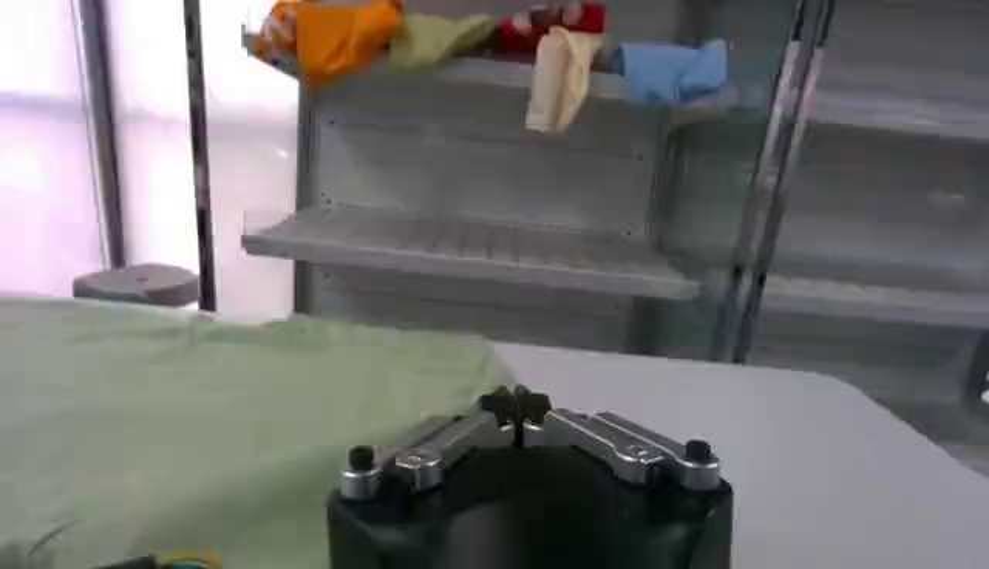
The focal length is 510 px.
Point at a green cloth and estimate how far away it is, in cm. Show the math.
Pixel: (438, 37)
Edges: (393, 41), (480, 44)
Span in pixels = sqrt((480 - 393)^2 + (44 - 41)^2) = 87 px
Actual span: about 15.1 cm
Distance from the camera = focal length * actual span / span in pixels = 510 * 15.1 / 87 = 88.5 cm
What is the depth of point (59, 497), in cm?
23.5
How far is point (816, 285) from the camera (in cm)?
111.8
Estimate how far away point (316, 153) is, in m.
1.290
